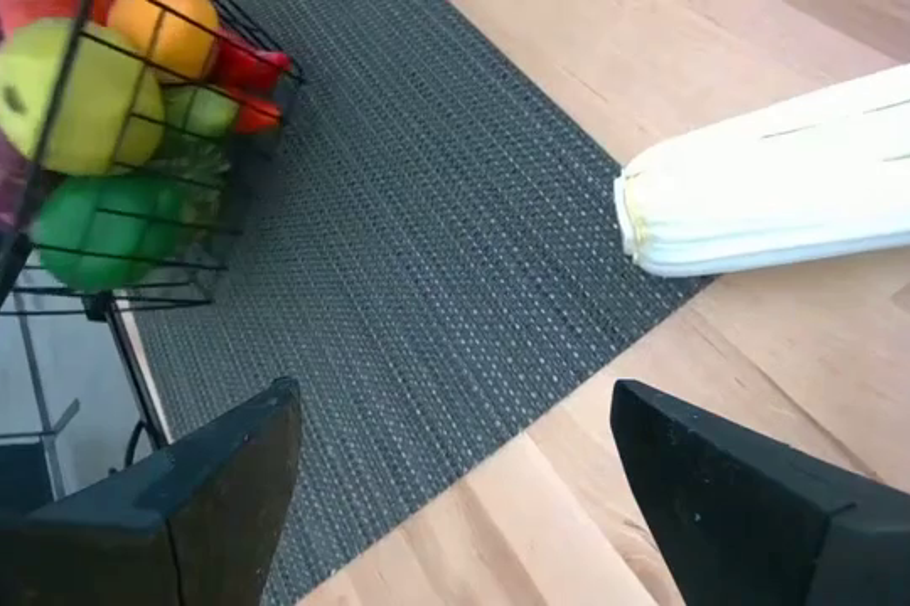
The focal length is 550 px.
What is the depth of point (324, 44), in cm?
38.4
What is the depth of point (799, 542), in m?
0.062
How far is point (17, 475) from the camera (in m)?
2.115
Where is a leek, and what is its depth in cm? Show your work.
Pixel: (791, 177)
Edge pixels: (781, 102), (805, 260)
Span in pixels = √((805 - 781)² + (260 - 102)²) = 160 px
Actual span ≈ 5.7 cm
Distance = focal length · actual span / span in pixels = 550 · 5.7 / 160 = 19.6 cm
